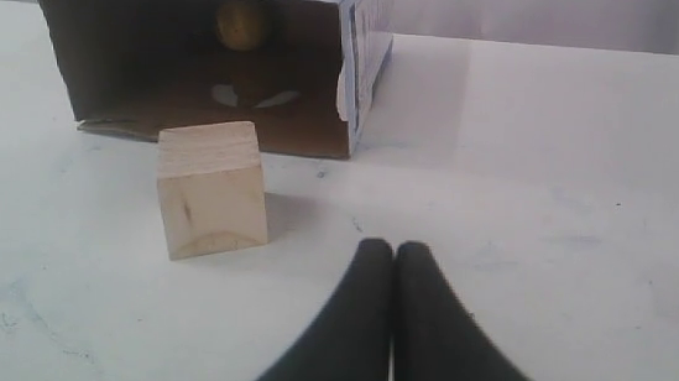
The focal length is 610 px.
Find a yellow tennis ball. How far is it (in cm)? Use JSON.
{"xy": [243, 17], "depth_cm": 62.3}
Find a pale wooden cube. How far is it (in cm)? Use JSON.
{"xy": [210, 176], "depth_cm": 36.4}
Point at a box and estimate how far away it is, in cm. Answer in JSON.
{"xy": [186, 21], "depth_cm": 64.0}
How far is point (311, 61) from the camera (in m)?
0.651
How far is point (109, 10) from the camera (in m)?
0.526
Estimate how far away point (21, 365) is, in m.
0.315
